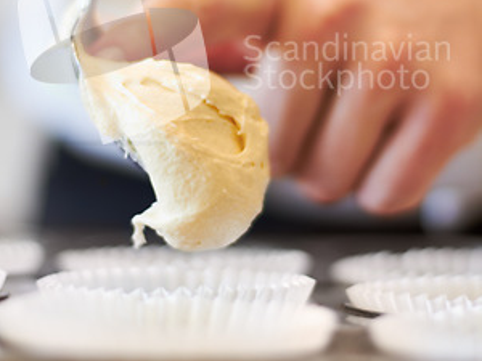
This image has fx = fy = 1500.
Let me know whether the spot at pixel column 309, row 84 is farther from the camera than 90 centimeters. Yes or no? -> no
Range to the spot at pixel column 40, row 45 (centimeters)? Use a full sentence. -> The camera is separated from the spot at pixel column 40, row 45 by 34.8 centimeters.
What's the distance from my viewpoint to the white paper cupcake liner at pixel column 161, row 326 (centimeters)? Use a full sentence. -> From the viewpoint of this photo, the white paper cupcake liner at pixel column 161, row 326 is 33.1 centimeters away.
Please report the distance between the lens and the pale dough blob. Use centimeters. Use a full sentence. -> Along the camera's viewing axis, the pale dough blob is 33.9 centimeters out.
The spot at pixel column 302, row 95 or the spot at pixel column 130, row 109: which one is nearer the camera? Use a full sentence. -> Of the spot at pixel column 302, row 95 and the spot at pixel column 130, row 109, nearest the camera position is the spot at pixel column 130, row 109.
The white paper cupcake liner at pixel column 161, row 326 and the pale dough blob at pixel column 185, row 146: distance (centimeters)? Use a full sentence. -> The pale dough blob at pixel column 185, row 146 lies at a distance from the white paper cupcake liner at pixel column 161, row 326 of about 4.0 centimeters.
